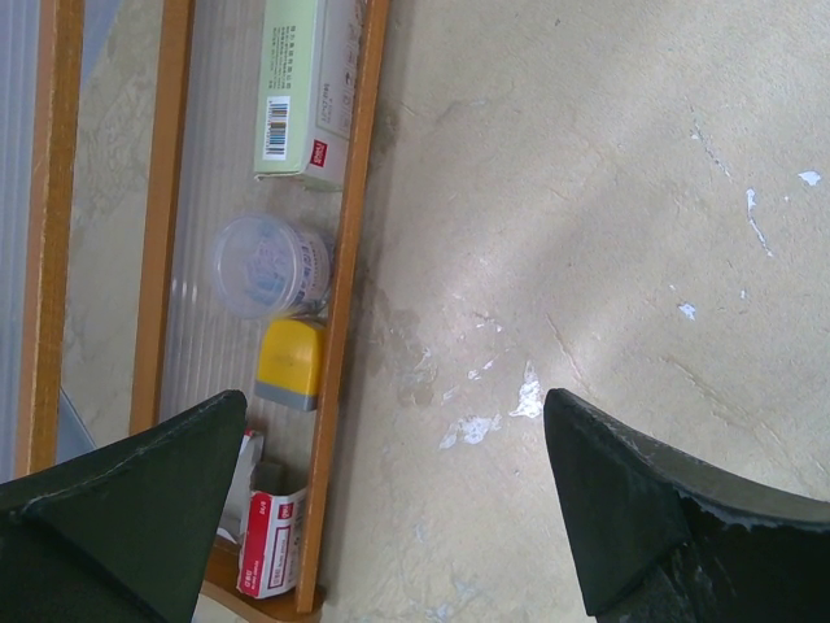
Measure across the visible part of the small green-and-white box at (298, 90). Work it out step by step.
True size ≈ 4.9 cm
Edge pixels: (260, 87), (353, 95)
Apparent size = √((353 − 260)² + (95 − 87)²) = 93 px
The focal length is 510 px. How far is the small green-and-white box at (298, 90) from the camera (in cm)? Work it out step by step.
Depth = focal length × true size ÷ apparent size = 510 × 4.9 ÷ 93 = 26.9 cm
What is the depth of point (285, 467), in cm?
34.3
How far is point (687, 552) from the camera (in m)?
0.070
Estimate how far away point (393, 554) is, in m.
0.307
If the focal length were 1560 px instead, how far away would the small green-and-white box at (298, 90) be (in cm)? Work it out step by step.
Depth = focal length × true size ÷ apparent size = 1560 × 4.9 ÷ 93 = 82.2 cm
